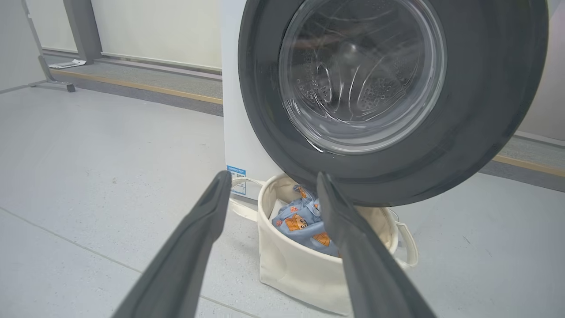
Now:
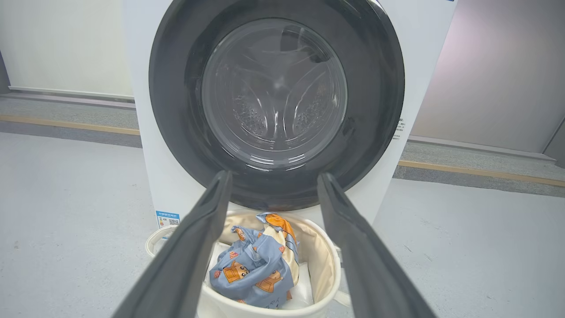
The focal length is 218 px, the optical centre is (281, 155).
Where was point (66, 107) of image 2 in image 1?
[148, 72]
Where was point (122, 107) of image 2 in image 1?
[194, 75]
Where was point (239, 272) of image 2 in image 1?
[299, 224]
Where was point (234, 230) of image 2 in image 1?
[296, 189]
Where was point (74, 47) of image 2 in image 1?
[156, 17]
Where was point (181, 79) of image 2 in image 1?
[265, 44]
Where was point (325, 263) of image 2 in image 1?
[379, 231]
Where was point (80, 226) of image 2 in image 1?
[162, 172]
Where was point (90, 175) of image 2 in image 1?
[168, 132]
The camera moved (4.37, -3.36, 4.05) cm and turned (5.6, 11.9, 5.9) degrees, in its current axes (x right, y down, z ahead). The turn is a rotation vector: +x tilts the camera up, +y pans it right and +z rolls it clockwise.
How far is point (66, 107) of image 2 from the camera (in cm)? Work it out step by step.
Same point in image 1: (148, 72)
Lens distortion: too large to triangulate
Depth ≈ 133.3 cm
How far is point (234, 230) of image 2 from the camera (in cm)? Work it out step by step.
Same point in image 1: (296, 189)
Lens distortion: small
Corrected for the turn = (296, 189) rotated by (-5.6, -11.9, -5.9) degrees = (255, 212)
Shift in x = 255 - 234 = 21 px
Pixels from centre = 255 - 281 = -26 px
Depth = (focal length · move right - pixels from centre · move ahead) / shift = (218 · 4.37 - (-26) · 4.05) / 21 = (952.66 - (-105.3)) / 21 = 1057.96 / 21 = 50.4 cm
